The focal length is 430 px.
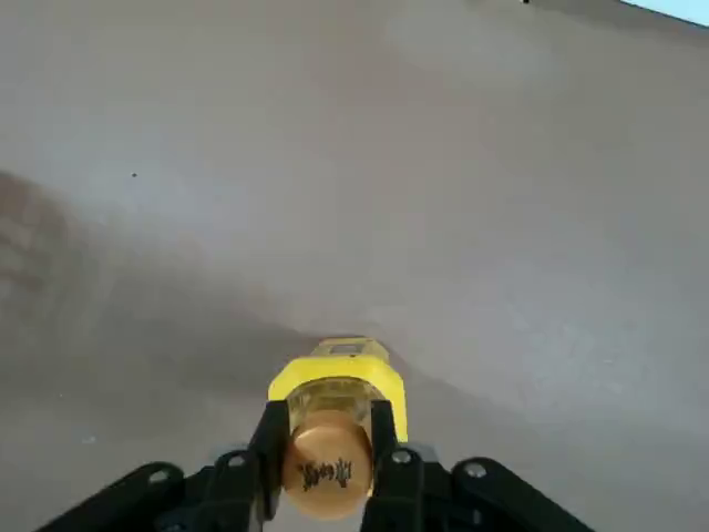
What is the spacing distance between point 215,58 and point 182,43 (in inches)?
1.29

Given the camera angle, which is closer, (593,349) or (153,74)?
(593,349)

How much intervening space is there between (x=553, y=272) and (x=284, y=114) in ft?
0.85

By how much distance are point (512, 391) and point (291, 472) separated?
0.26m

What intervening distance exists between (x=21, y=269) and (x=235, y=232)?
0.590 feet

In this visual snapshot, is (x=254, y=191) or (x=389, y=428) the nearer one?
(x=389, y=428)

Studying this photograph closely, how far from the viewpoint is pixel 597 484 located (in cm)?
32.9

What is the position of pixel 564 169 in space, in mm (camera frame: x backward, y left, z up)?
(-358, -175, 83)

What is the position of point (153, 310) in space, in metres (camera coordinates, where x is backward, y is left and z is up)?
(-0.347, 0.164, -0.035)

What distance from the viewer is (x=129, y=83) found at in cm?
36.9

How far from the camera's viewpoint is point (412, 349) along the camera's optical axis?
0.34 metres

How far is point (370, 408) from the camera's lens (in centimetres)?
14.5

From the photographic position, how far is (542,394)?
1.107ft

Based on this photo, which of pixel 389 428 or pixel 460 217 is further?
pixel 460 217

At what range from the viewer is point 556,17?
0.37 m

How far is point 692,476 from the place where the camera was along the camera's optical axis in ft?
1.08

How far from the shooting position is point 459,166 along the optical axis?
0.36 meters
